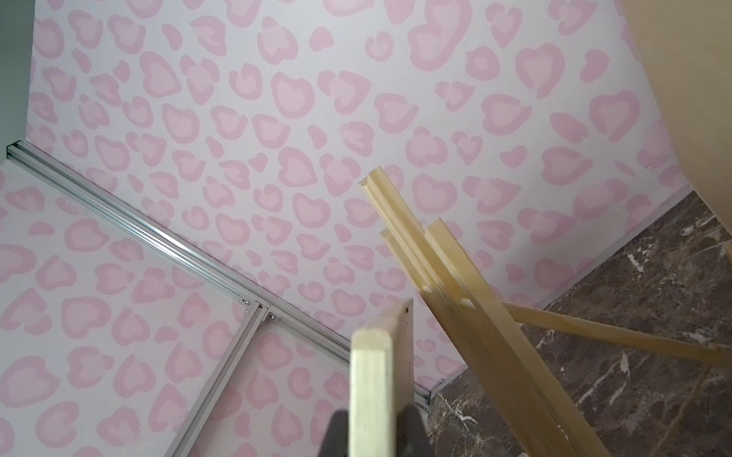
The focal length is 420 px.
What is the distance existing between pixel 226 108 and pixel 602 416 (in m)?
0.653

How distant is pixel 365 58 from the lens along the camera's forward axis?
22.55 inches

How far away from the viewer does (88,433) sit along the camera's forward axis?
25.02 inches

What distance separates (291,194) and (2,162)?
0.571 metres

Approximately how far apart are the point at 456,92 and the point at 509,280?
0.317 metres

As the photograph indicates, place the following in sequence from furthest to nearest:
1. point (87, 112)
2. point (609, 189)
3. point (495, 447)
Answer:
1. point (87, 112)
2. point (495, 447)
3. point (609, 189)

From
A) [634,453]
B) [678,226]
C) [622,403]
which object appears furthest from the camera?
[678,226]

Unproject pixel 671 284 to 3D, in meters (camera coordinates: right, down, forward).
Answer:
(0.350, 0.057, 0.482)

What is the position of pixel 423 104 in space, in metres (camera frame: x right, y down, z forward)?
(0.082, -0.168, 0.585)

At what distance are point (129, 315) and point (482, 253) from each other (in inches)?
24.57

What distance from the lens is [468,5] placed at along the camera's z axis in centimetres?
50.2

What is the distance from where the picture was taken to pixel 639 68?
49.1 centimetres

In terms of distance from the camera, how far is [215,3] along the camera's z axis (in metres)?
0.583

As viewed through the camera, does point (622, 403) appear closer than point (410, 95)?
Yes

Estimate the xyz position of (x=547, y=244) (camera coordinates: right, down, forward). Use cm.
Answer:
(28.4, 2.1, 65.5)

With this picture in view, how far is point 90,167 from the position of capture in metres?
0.811

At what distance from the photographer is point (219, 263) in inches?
33.93

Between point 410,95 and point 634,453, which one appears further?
point 410,95

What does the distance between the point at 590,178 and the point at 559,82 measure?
14.0cm

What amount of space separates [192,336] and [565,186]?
2.232ft

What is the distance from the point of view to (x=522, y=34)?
1.652 ft

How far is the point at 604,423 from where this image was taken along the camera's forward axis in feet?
1.570

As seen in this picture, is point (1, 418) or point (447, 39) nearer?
point (447, 39)
